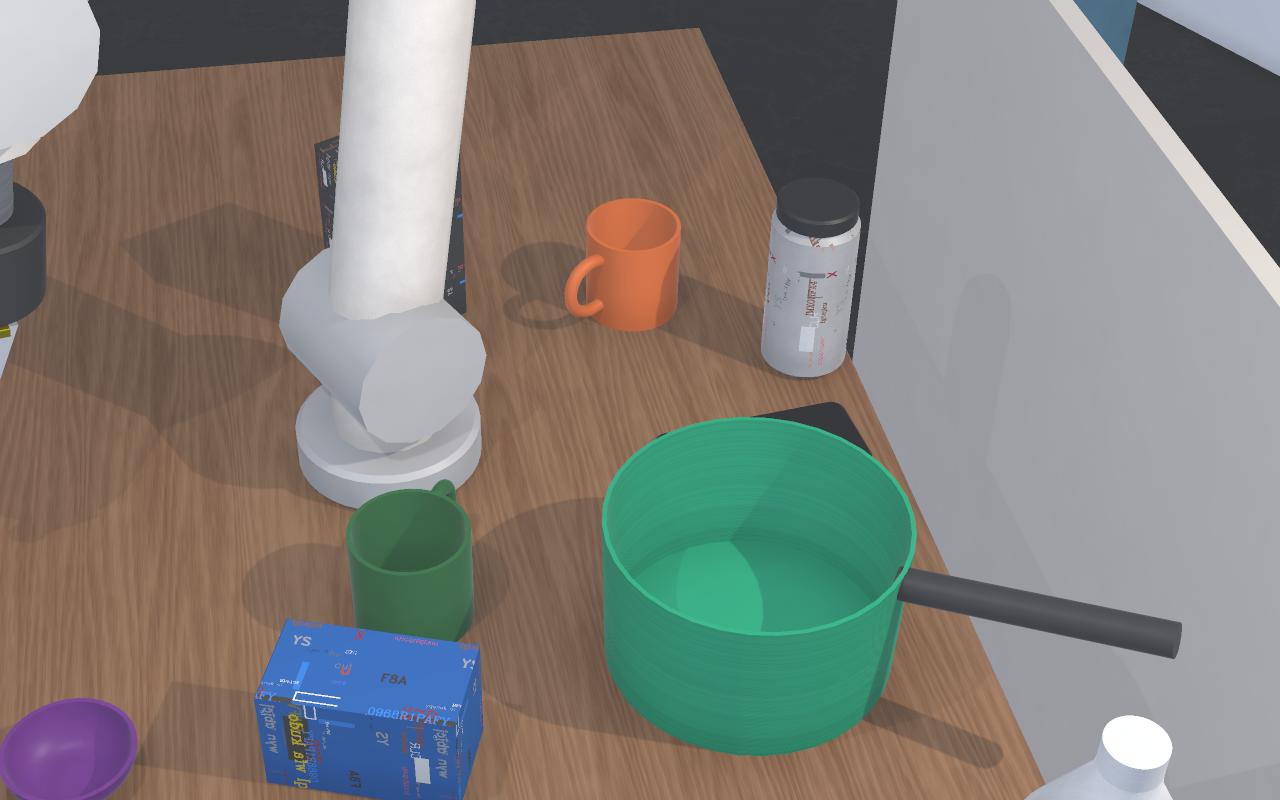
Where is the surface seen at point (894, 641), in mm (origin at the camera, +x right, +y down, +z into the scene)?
(164, 156, 1233)

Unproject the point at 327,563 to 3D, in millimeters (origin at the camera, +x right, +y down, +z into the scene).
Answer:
(-218, 114, 1335)

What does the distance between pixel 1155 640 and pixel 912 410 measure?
0.968m

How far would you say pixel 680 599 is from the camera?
51.63 inches

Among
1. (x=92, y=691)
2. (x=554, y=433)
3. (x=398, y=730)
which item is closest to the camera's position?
(x=398, y=730)

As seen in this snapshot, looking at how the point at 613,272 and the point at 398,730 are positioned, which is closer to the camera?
the point at 398,730

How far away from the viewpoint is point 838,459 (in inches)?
50.54

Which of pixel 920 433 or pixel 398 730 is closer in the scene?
pixel 398 730

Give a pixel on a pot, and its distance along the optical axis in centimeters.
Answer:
[781,567], 133.7 centimeters

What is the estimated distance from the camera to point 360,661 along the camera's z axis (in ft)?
3.803

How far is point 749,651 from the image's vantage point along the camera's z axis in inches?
45.17

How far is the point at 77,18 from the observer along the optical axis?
0.985 m

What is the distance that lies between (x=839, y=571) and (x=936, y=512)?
0.713m

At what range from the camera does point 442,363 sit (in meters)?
1.324

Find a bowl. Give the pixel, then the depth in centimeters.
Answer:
[69,751], 119.7 centimeters

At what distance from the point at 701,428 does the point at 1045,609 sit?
0.269 m

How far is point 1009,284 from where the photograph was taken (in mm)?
1747

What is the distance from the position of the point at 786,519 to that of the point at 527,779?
272mm

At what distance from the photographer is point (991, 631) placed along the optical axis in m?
1.899
